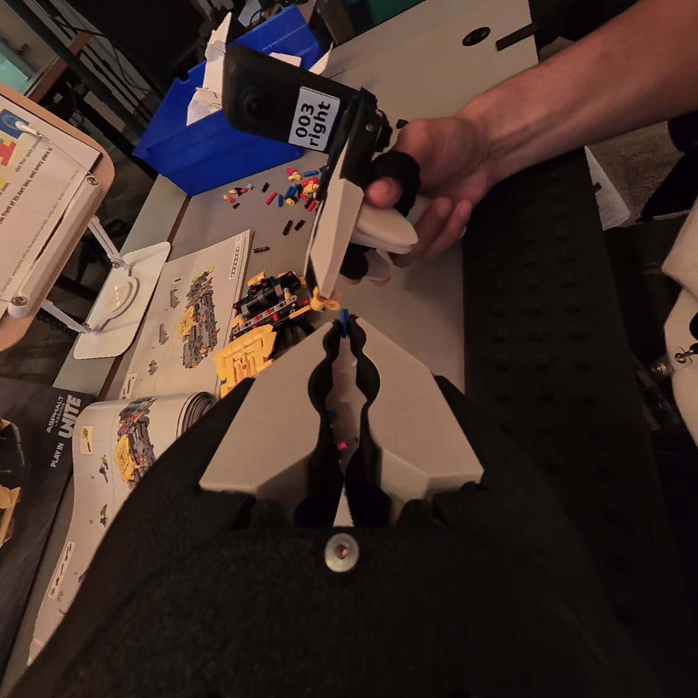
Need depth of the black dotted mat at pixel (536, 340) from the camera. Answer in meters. 0.207 m.
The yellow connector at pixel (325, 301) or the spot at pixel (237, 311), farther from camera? The spot at pixel (237, 311).
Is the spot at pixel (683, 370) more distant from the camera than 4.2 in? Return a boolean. True
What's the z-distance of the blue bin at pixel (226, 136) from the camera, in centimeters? 44.1 cm.
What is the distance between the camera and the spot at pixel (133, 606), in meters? 0.044 m.
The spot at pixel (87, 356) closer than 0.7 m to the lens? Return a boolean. True
